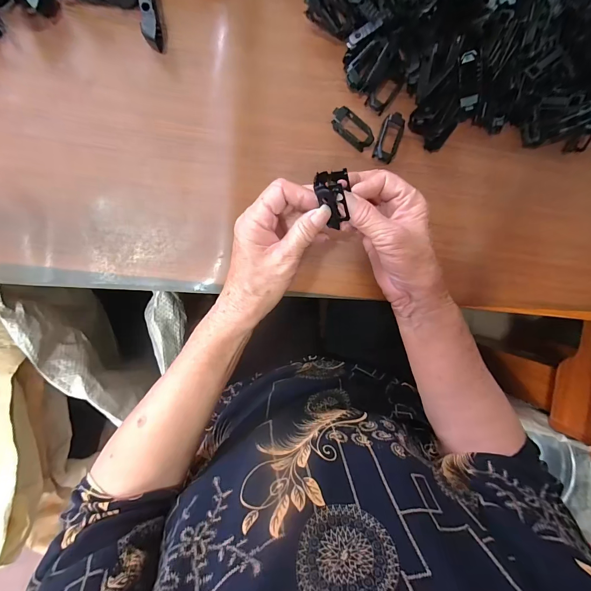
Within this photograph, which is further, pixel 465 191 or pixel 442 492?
pixel 465 191

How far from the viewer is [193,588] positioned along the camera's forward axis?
195 mm

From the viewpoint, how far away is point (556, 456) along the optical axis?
0.63 m

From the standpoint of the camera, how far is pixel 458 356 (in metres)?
0.28

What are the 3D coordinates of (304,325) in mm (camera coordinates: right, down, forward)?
(15, 53, 549)

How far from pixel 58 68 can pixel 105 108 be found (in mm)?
55

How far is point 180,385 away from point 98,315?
0.44m

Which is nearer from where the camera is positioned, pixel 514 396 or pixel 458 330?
pixel 458 330

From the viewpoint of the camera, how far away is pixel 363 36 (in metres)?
0.31

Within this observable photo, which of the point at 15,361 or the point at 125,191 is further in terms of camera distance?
the point at 15,361

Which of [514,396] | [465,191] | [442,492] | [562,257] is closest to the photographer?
[442,492]

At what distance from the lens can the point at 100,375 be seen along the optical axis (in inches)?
17.90

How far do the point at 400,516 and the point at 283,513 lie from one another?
0.08 metres

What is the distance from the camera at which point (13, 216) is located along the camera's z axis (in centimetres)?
31.3

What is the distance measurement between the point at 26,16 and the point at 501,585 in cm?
57.9

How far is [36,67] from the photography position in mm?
306

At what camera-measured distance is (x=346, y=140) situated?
34.7cm

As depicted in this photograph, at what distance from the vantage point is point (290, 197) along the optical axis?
25.1cm

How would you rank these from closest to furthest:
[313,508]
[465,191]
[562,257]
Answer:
[313,508] → [465,191] → [562,257]

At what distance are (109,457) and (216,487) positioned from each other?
93 millimetres

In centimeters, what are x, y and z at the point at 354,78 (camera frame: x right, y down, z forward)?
(6.1, -22.4, 32.7)

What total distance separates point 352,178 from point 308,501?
26.6 cm

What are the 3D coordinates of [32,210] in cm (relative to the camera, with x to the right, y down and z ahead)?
(-26.2, -8.4, 31.5)
